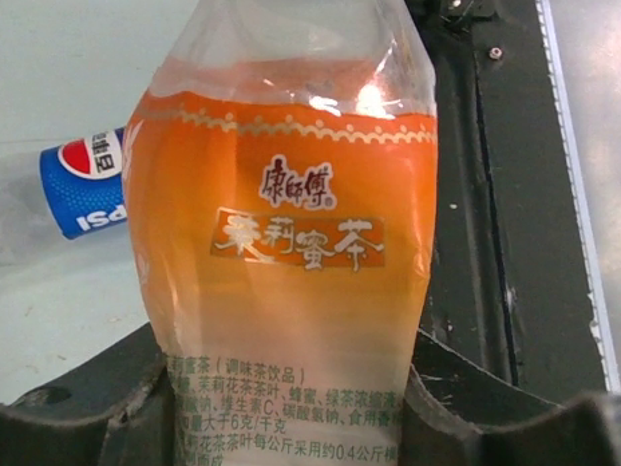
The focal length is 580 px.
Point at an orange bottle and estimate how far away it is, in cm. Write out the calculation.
Pixel: (281, 145)
Edges: (130, 219), (432, 219)
Apparent size = 432 − 130 = 302 px
Physical size ≈ 4.4 cm
Depth = focal length × physical size / apparent size = 580 × 4.4 / 302 = 8.5 cm
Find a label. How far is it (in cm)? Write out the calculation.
Pixel: (80, 165)
Edges: (77, 141), (102, 228)
Apparent size = √((102 − 77)² + (228 − 141)²) = 91 px
Physical size ≈ 5.5 cm
Depth = focal length × physical size / apparent size = 580 × 5.5 / 91 = 35.1 cm
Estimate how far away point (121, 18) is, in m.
0.435
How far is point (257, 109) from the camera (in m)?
0.080
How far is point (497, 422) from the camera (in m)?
0.062
